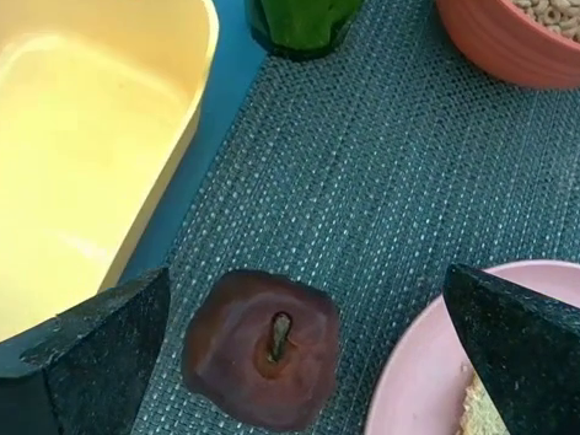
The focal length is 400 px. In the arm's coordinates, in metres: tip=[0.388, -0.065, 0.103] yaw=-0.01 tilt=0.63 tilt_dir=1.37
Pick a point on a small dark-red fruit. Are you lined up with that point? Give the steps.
Small dark-red fruit: pixel (263, 347)
Spot straight below the gripper: (291, 296)
Offset right in the picture ≈ -0.010 m
Offset up in the picture ≈ -0.017 m
Picture right, in the arm's axes = (cos(yaw), sin(yaw)) = (cos(-0.01), sin(-0.01)) = (1.000, -0.010)
Picture up, in the arm's axes = (-sin(yaw), cos(yaw)) = (0.010, 1.000)
Move = offset right × picture right + offset up × picture up = -0.010 × (1.000, -0.010) + (-0.017) × (0.010, 1.000) = (-0.010, -0.017) m
New position = tip + move = (0.388, -0.065) + (-0.010, -0.017) = (0.378, -0.082) m
Length of the move = √((-0.010)² + (-0.017)²) = 0.01972 m
Lined up (within 0.02 m)? 0.01972 < 0.02, so yes
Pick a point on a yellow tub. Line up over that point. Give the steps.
Yellow tub: pixel (42, 166)
Spot straight below the gripper: (291, 296)
Offset right in the picture ≈ -0.125 m
Offset up in the picture ≈ 0.074 m
Picture right, in the arm's axes = (cos(yaw), sin(yaw)) = (cos(-0.01), sin(-0.01)) = (1.000, -0.010)
Picture up, in the arm's axes = (-sin(yaw), cos(yaw)) = (0.010, 1.000)
Move = offset right × picture right + offset up × picture up = -0.125 × (1.000, -0.010) + 0.074 × (0.010, 1.000) = (-0.124, 0.075) m
New position = tip + move = (0.388, -0.065) + (-0.124, 0.075) = (0.264, 0.010) m
Length of the move = √((-0.124)² + 0.075²) = 0.145 m
Already lined up (within 0.02 m)? 0.145 ≥ 0.02, so no
